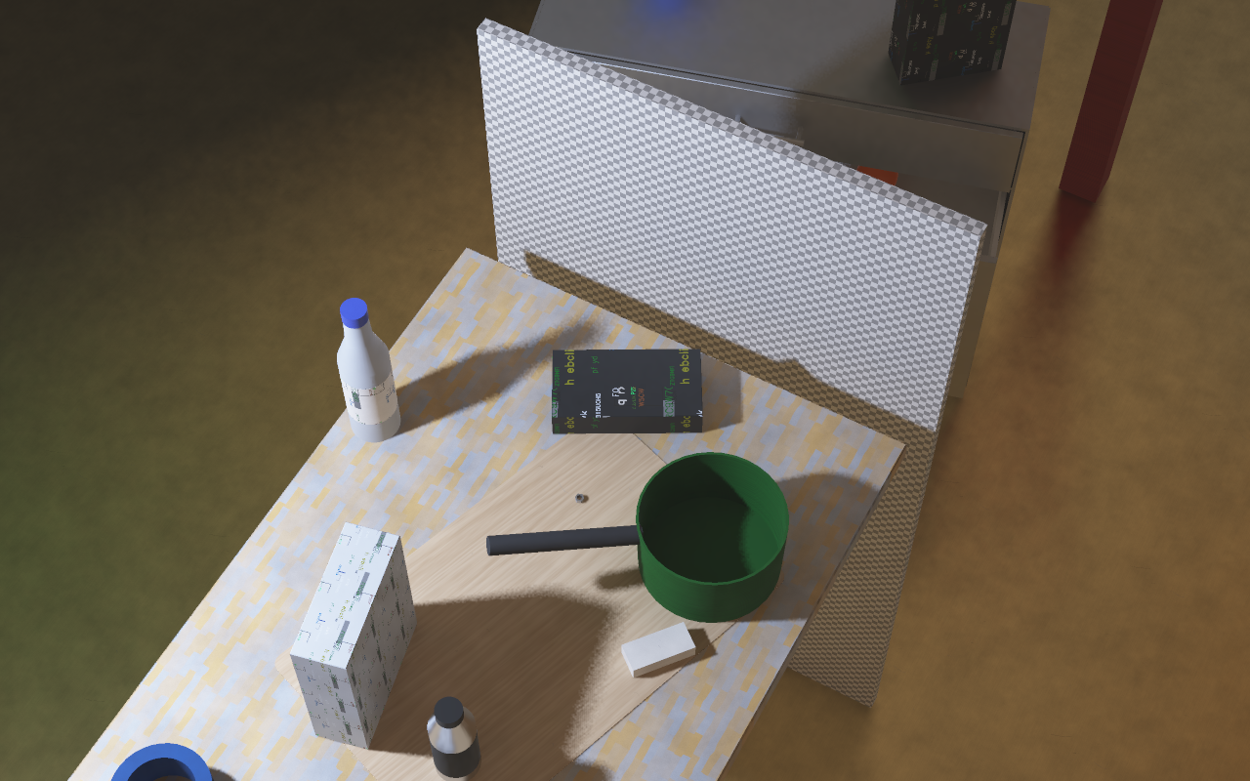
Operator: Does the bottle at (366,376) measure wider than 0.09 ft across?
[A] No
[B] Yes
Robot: B
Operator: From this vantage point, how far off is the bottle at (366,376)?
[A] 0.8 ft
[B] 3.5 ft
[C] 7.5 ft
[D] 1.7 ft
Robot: C
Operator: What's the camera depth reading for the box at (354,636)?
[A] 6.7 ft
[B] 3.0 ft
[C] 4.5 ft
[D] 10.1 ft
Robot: A
